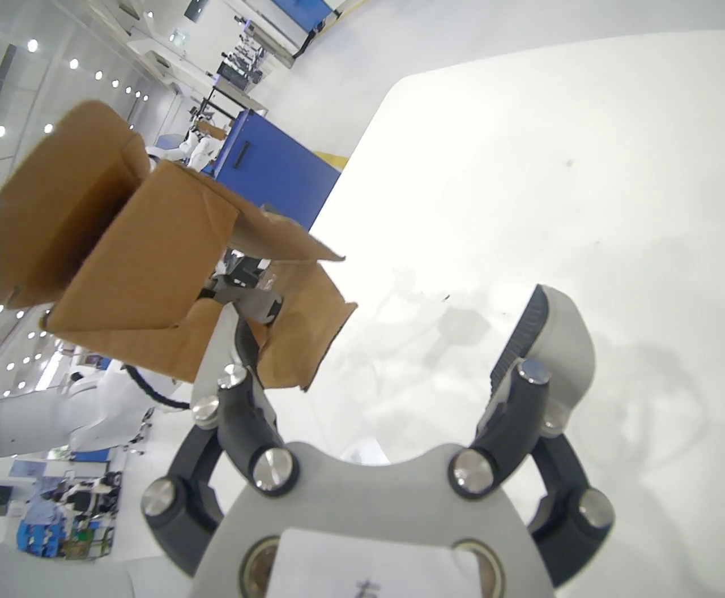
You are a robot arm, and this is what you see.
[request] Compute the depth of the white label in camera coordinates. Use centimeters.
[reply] 4.1
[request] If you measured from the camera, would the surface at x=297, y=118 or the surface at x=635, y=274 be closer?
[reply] surface at x=635, y=274
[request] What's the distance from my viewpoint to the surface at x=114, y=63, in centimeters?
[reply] 421.0
